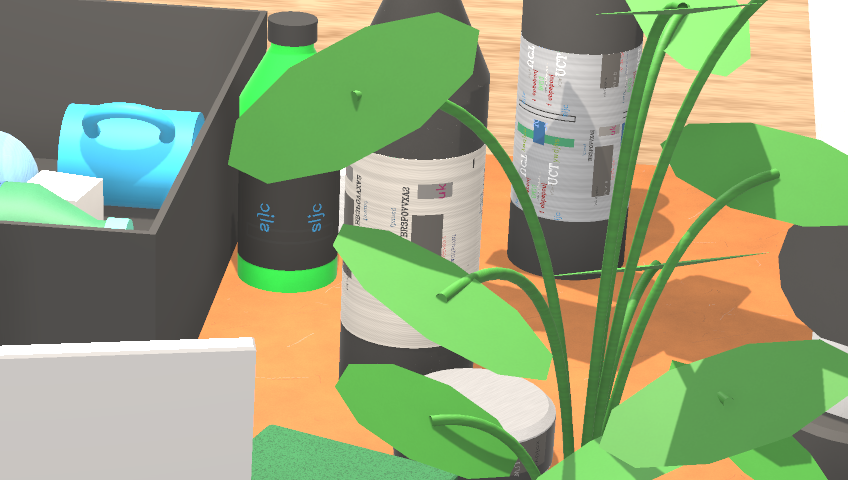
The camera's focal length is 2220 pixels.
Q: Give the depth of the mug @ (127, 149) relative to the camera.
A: Around 1.443 m.
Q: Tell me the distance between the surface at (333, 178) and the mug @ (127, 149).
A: Around 0.161 m, point to point.
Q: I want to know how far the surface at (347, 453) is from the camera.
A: Estimated at 1.131 m.
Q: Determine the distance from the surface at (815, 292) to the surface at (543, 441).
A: Around 0.160 m.
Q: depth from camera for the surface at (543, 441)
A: That's 1.153 m.
